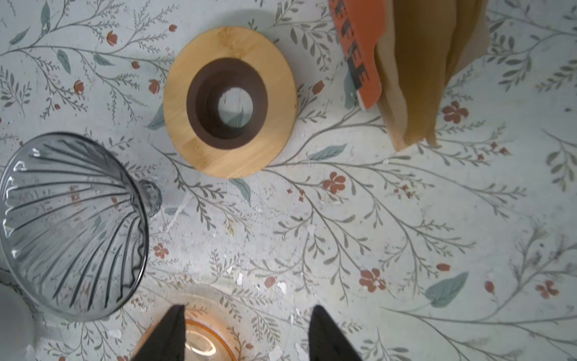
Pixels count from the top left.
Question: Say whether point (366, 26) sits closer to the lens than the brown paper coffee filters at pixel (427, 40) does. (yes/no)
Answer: no

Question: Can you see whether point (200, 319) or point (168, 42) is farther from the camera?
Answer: The farther one is point (200, 319).

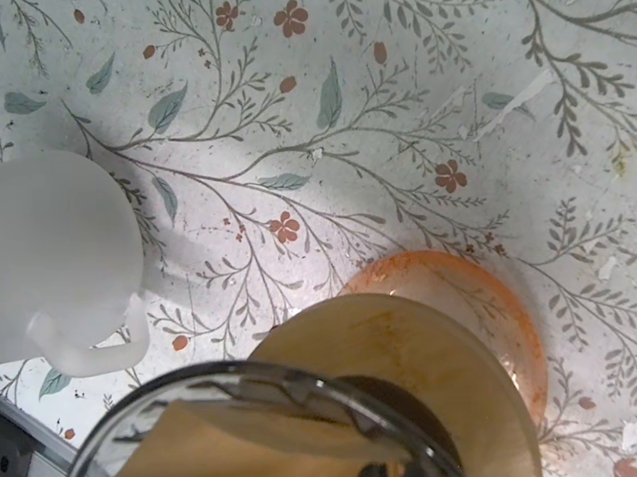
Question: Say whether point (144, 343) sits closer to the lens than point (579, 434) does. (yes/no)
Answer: no

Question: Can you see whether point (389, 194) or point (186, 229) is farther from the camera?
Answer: The farther one is point (186, 229).

